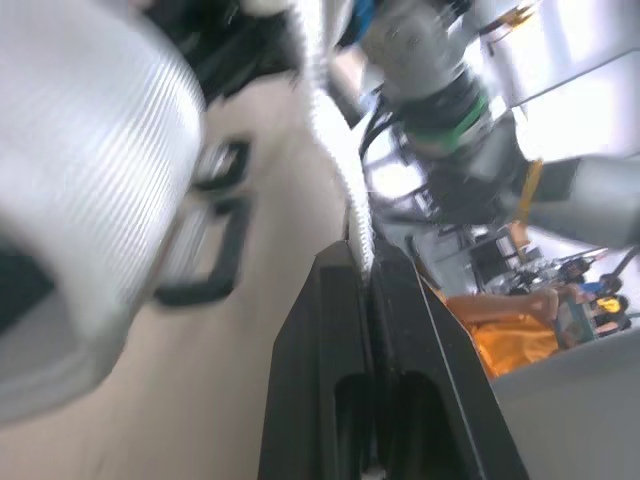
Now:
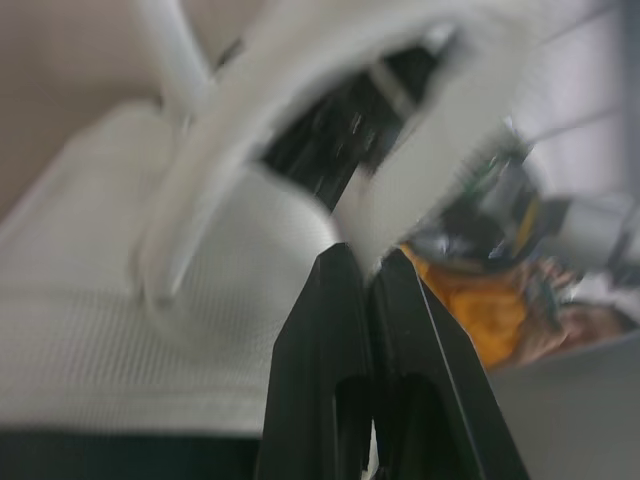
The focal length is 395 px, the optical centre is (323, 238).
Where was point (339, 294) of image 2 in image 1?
on the gripper
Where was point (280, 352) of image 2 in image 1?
on the gripper
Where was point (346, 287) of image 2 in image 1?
on the gripper
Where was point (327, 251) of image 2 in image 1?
on the gripper
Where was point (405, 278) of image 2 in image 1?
on the gripper
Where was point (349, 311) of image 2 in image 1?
on the gripper
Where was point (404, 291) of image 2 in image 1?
on the gripper
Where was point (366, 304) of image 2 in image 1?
on the gripper
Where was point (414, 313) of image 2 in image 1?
on the gripper
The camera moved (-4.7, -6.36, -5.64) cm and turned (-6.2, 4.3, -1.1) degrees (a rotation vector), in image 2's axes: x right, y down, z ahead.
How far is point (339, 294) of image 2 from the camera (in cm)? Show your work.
Same point in image 1: it moves with the camera, so can't triangulate
Depth by eye ~ 6.9 cm
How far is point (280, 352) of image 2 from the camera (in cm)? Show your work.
Same point in image 1: it moves with the camera, so can't triangulate
Depth by eye ~ 6.3 cm
